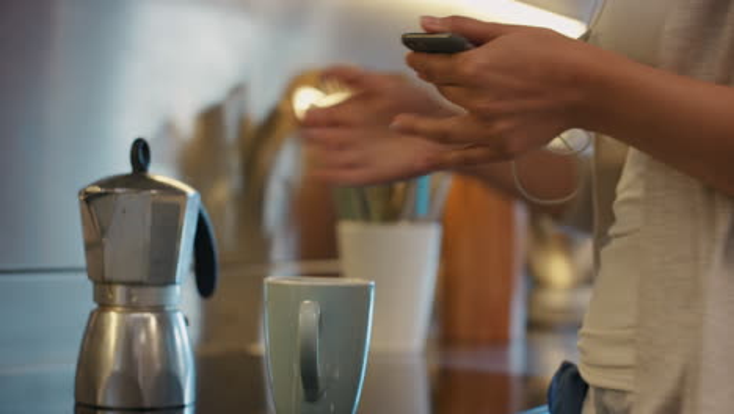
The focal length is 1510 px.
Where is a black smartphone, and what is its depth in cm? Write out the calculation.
Location: (436, 43)
Edge pixels: (403, 41), (472, 44)
Size in pixels = √((472 - 403)² + (44 - 41)²) = 69 px
True size ≈ 5.3 cm
Distance from the camera = focal length × true size / size in pixels = 1510 × 5.3 / 69 = 116.0 cm
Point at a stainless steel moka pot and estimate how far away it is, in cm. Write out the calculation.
Location: (141, 289)
Edge pixels: (132, 408), (145, 141)
Size in pixels = √((145 - 132)² + (408 - 141)²) = 267 px
True size ≈ 23.2 cm
Distance from the camera = focal length × true size / size in pixels = 1510 × 23.2 / 267 = 131.2 cm
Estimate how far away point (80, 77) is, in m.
1.589
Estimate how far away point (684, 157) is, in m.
1.150
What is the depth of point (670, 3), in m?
1.204
